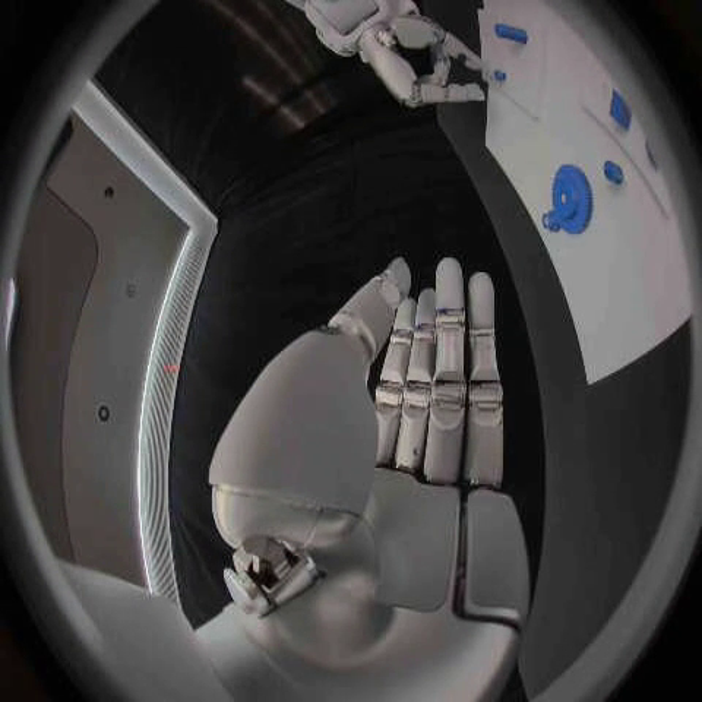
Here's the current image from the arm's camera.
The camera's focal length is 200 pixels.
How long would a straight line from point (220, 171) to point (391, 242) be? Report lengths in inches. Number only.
57.4
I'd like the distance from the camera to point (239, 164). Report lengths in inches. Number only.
41.1
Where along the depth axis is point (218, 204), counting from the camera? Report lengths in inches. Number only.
52.2
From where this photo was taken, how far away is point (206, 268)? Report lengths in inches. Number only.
52.4
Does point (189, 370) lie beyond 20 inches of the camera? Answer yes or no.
yes
